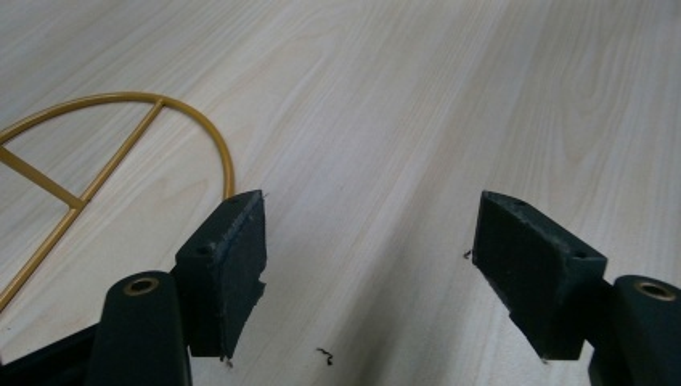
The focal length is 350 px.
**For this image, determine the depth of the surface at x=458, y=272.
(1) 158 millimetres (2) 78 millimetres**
1

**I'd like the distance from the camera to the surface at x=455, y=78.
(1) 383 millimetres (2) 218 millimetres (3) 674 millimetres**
2

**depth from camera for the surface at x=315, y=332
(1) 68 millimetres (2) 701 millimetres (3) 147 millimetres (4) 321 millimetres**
3

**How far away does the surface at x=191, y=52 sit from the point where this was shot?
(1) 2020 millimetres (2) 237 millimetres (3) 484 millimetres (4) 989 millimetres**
2

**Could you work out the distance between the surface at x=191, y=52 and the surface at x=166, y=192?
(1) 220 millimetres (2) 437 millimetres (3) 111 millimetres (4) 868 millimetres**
3

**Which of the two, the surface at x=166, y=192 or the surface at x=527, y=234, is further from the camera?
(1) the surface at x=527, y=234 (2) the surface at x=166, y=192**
2

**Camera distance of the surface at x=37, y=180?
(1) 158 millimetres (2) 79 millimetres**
1

